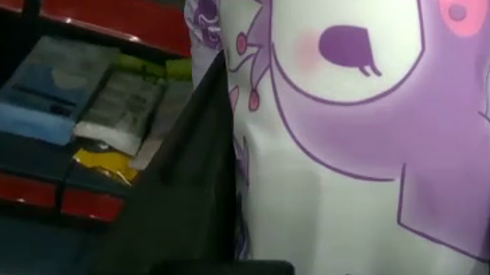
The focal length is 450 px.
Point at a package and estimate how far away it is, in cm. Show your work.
Position in the image: (43, 98)
Edges: (18, 69), (86, 107)
Apparent span = √((86 - 18)² + (107 - 69)²) = 78 px
Physical span ≈ 12.6 cm
Distance from the camera = focal length × physical span / apparent span = 450 × 12.6 / 78 = 72.7 cm
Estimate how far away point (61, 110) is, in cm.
71.3
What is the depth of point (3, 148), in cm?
69.3
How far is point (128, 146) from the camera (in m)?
0.724
